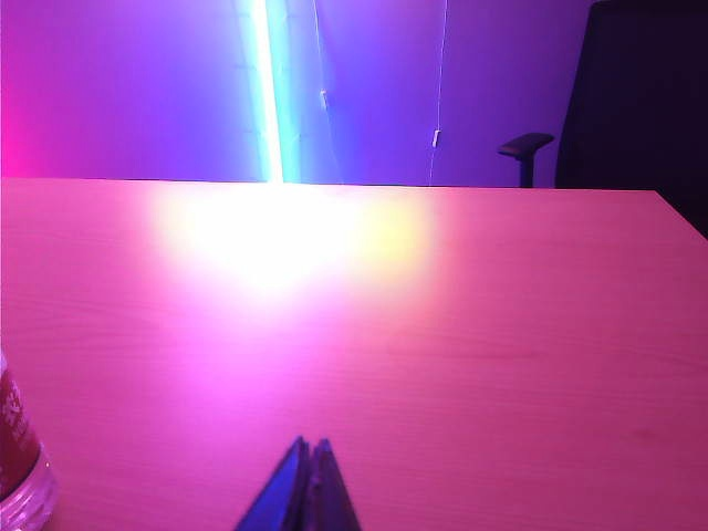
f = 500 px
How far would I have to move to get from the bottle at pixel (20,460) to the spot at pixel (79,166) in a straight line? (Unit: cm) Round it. About 210 centimetres.
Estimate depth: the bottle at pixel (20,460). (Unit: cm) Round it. About 24 centimetres.
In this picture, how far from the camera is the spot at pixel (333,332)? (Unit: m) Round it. About 0.41 metres.
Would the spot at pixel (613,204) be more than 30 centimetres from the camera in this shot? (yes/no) Yes.
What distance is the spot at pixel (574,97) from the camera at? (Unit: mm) About 1434 millimetres.
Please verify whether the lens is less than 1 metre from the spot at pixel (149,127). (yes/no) No.
